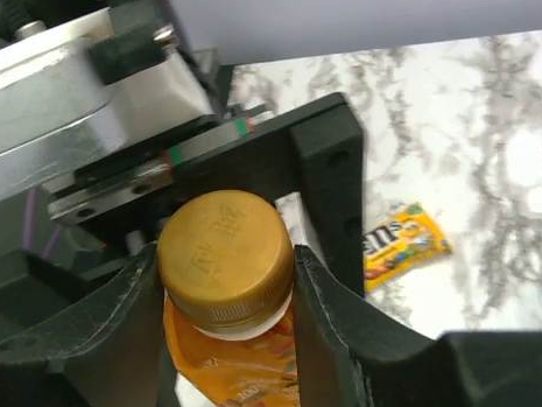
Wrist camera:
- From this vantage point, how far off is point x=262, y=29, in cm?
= 66.3
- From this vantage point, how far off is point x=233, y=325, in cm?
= 12.9
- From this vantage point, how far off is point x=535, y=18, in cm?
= 60.7
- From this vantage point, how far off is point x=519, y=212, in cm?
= 46.5
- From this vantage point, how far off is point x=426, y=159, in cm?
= 52.0
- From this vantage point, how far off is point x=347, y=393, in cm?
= 6.9
